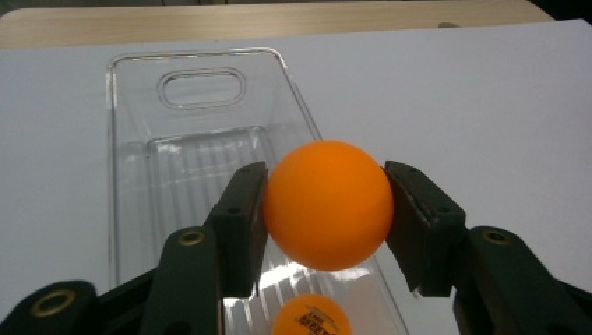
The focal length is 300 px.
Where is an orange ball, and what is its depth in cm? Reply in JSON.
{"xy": [327, 200], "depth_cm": 7.7}
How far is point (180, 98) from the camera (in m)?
0.252
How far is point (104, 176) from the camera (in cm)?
20.5
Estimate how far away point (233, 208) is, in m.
0.074
